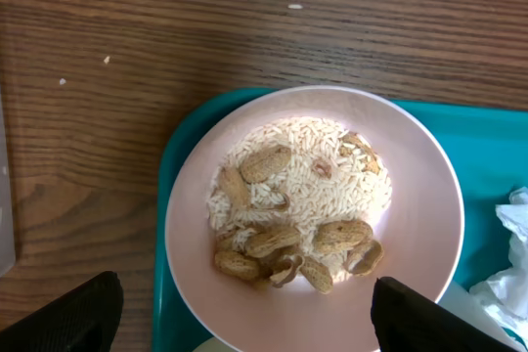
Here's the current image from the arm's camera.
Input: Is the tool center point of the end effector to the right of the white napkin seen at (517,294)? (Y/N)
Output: N.
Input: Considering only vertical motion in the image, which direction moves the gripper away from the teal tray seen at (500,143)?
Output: Down.
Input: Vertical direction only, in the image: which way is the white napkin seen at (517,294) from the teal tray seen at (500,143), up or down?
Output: Down.
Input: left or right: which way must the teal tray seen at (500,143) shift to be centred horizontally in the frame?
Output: Left.
